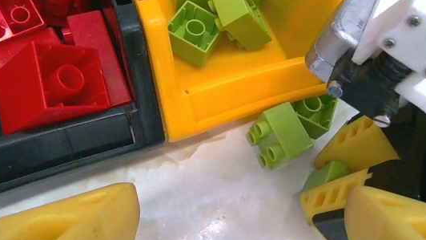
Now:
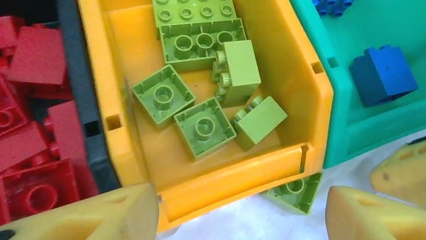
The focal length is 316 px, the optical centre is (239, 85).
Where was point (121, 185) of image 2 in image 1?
[151, 61]
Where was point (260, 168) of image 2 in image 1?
[283, 72]
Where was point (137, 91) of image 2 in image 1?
hidden
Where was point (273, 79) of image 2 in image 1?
[285, 5]
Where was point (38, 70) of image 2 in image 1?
out of view
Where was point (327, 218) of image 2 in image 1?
on the gripper
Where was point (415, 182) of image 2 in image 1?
out of view
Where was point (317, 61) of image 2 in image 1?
out of view
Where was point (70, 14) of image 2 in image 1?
out of view
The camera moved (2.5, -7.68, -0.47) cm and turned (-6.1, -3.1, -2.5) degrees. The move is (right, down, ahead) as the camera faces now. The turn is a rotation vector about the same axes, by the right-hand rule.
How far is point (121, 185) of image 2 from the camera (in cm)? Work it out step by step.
Same point in image 1: (151, 61)
Lens distortion: small
With the camera's turn undone = (151, 61) rotated by (6.1, 3.1, 2.5) degrees = (170, 24)
Shift in y = 24 − 185 = -161 px
Pixels from centre = 24 − 85 = -61 px
Depth = (focal length × move down − pixels from centre × move ahead) / shift = (316 × (-7.68) − (-61) × (-0.47)) / (-161) = (-2426.88 − 28.67) / (-161) = -2455.55 / (-161) = 15.3 cm
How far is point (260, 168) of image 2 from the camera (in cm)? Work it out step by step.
Same point in image 1: (283, 72)
Lens distortion: small
With the camera's turn undone = (283, 72) rotated by (6.1, 3.1, 2.5) degrees = (302, 40)
Shift in y = 40 − 168 = -128 px
Pixels from centre = 40 − 85 = -45 px
Depth = (focal length × move down − pixels from centre × move ahead) / shift = (316 × (-7.68) − (-45) × (-0.47)) / (-128) = (-2426.88 − 21.15) / (-128) = -2448.03 / (-128) = 19.1 cm
